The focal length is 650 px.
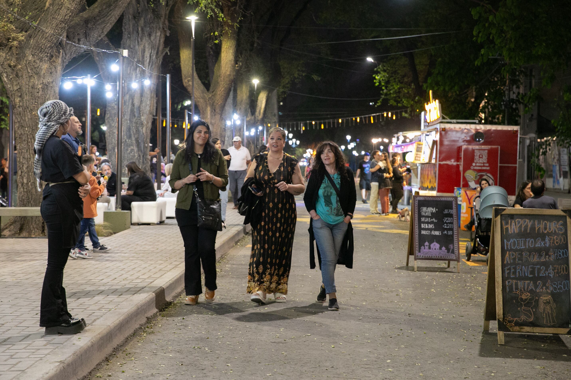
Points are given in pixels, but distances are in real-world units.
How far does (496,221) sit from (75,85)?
33575 mm

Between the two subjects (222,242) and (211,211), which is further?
(222,242)

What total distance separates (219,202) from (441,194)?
10.5m

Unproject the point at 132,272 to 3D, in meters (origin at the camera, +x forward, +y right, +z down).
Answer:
(8.52, -1.99, 1.08)

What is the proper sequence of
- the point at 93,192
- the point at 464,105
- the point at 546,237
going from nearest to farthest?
the point at 546,237, the point at 93,192, the point at 464,105

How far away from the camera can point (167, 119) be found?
2401 centimetres

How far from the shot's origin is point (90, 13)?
44.2ft

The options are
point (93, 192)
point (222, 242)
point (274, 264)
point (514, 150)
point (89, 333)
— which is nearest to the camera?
point (89, 333)

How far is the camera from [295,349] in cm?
564

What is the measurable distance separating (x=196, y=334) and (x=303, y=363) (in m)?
1.34

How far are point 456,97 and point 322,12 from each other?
11.2 m

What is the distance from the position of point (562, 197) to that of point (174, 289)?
70.8 feet

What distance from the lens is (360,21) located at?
3922 centimetres

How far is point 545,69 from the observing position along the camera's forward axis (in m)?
16.5

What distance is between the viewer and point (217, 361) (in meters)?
5.28

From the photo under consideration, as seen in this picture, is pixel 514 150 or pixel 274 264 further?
pixel 514 150

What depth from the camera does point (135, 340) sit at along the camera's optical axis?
19.3ft

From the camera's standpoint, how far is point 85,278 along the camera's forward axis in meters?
8.07

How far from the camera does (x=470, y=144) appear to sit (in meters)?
18.1

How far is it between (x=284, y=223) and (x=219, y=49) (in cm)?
2532

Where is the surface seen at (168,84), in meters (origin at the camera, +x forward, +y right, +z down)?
(21.97, -3.94, -3.56)

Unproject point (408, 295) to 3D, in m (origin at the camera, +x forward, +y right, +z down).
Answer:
(8.32, 1.56, 1.34)

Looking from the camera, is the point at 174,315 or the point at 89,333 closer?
the point at 89,333
